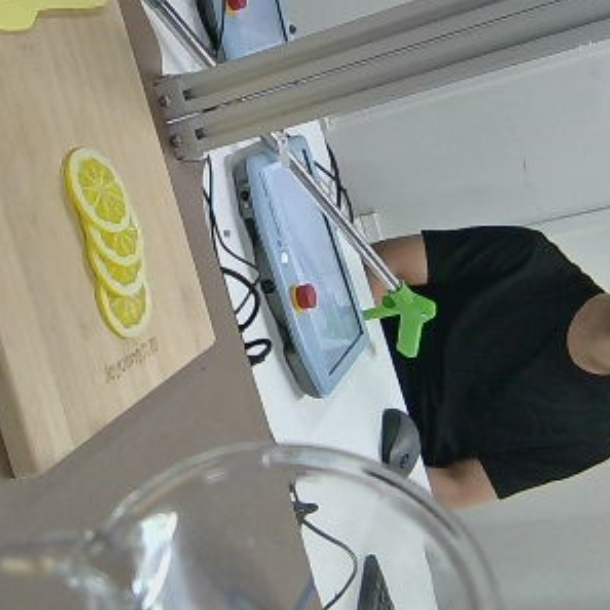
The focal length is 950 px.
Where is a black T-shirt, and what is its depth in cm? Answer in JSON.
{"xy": [500, 397], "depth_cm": 168.2}
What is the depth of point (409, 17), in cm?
66.3
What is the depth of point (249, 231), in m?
1.096
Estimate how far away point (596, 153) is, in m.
2.442
